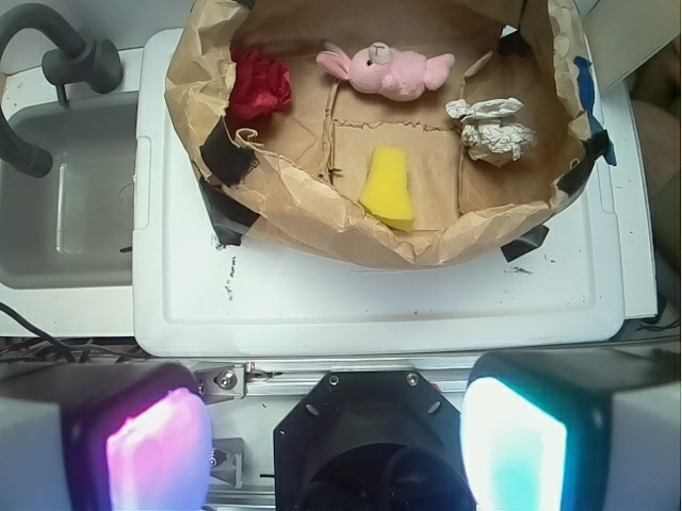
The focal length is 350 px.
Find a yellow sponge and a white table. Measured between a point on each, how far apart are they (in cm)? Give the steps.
Yellow sponge: at (386, 191), depth ≈ 25.9 cm
White table: at (373, 309), depth ≈ 28.5 cm
Gap in the image plane ≈ 9.1 cm
Depth gap = 28.5 - 25.9 = 2.6 cm
Distance = √(gap in the image plane² + depth gap²) = √(9.1² + 2.6²) = 9.5 cm
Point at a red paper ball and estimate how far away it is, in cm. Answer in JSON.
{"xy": [258, 86], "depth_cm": 26.9}
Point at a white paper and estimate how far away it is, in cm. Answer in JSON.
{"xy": [490, 128], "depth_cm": 24.6}
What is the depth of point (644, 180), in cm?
28.8
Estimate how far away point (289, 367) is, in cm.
28.7
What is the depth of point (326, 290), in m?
0.29
